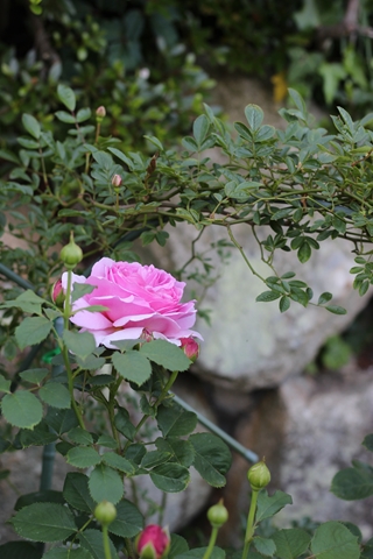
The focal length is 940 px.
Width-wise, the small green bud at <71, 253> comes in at 0.5 inches.
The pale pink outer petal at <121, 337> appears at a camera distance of 24.7 inches.
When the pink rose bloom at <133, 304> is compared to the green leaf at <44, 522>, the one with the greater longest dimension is the pink rose bloom.
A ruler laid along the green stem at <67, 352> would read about 4.1 inches.
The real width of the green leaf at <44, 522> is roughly 1.0 inches.
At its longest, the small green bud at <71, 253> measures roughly 0.9 inches.
